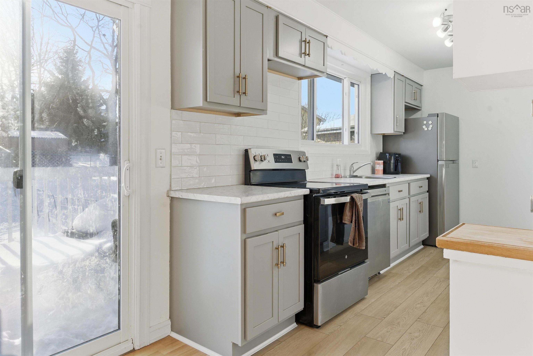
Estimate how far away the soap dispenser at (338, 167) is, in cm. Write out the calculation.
Edge pixels: (338, 159), (338, 178)
Physical size ≈ 20.2 cm
Apparent size = 178 - 159 = 19 px
Focal length ≈ 360 px
Depth = focal length · physical size / apparent size = 360 · 20.2 / 19 = 382.7 cm
